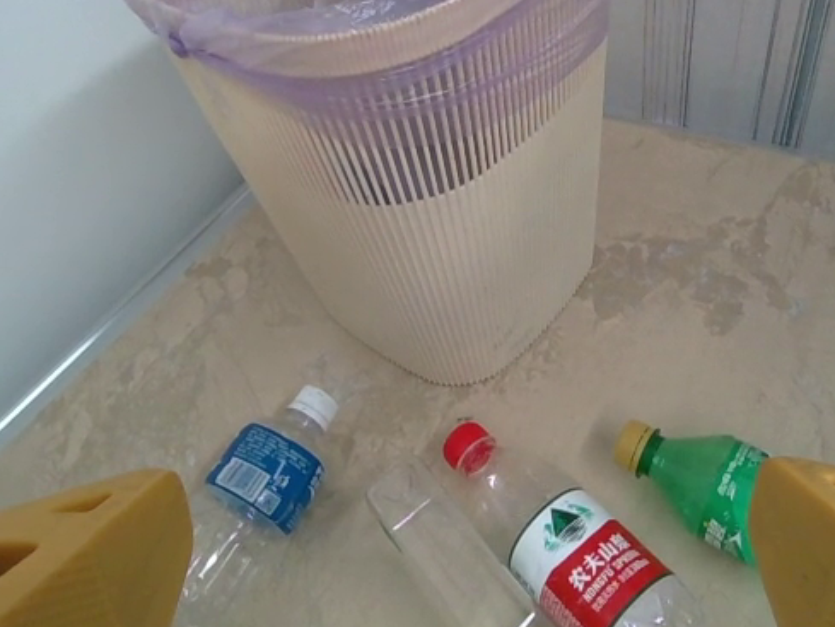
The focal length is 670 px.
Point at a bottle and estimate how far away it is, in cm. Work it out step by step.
Location: (598, 585)
Edges: (523, 586), (602, 508)
Apparent span = sqrt((602 - 523)^2 + (586 - 508)^2) = 111 px
True span: about 5.9 cm
Depth = focal length * true span / apparent span = 670 * 5.9 / 111 = 35.6 cm
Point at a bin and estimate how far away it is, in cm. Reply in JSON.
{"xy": [414, 137], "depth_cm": 30.8}
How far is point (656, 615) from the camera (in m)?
0.32
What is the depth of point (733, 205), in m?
0.58
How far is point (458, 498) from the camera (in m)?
0.43
